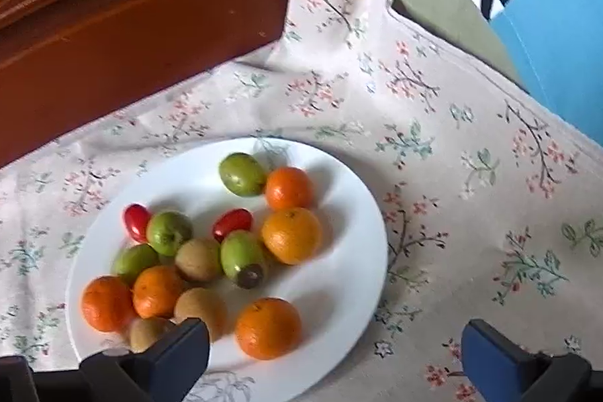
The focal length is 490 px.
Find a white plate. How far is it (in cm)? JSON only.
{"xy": [335, 290], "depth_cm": 27.3}
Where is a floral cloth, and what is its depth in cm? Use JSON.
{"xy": [515, 224], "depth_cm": 27.0}
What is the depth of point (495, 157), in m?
0.28
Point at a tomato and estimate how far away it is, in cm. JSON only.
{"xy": [239, 218], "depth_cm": 30.1}
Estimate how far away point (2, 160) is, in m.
0.38
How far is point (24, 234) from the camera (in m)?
0.34
